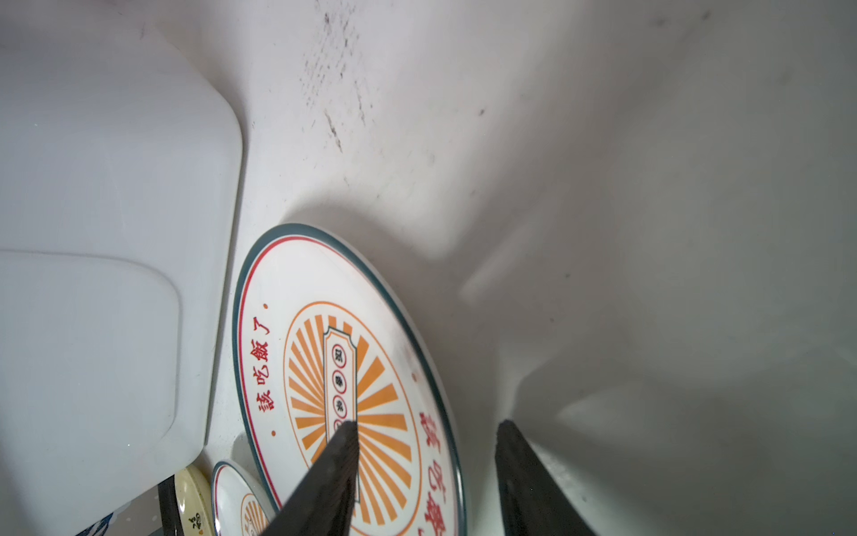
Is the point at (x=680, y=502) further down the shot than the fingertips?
Yes.
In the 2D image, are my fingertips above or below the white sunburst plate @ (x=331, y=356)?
Below.
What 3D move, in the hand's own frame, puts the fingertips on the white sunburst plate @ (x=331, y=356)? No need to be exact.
Left by 5 centimetres / down by 2 centimetres / forward by 6 centimetres.
